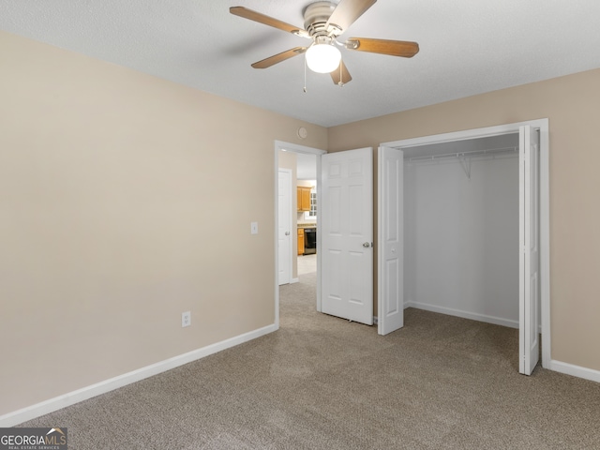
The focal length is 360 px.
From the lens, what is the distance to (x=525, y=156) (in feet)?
8.91

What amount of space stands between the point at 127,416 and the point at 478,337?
330 cm

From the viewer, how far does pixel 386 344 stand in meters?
3.51

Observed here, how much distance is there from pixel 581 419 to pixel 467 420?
0.72 meters

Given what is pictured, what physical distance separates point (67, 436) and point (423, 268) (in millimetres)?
4148

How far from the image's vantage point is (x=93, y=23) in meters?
2.06

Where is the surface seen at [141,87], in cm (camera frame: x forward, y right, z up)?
(279, -124, 107)

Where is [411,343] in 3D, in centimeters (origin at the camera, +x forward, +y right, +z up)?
(354, 110, -117)

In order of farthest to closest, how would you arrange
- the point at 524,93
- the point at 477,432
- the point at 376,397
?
the point at 524,93
the point at 376,397
the point at 477,432

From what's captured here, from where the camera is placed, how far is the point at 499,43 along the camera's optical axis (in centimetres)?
231

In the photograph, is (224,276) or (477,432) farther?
(224,276)

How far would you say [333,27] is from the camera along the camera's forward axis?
1814 mm

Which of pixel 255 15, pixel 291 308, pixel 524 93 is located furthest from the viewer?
pixel 291 308

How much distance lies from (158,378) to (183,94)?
2.34m

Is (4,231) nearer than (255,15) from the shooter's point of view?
No

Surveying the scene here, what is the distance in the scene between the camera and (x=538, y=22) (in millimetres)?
2057

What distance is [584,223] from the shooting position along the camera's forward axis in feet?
9.16

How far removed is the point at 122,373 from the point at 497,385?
111 inches

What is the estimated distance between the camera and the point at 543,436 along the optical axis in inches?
81.9

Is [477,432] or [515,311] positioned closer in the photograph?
[477,432]

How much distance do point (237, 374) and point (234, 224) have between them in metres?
1.36

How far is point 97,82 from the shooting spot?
255 cm

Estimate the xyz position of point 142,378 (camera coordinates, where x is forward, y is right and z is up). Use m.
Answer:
(2.81, -1.23, -1.20)
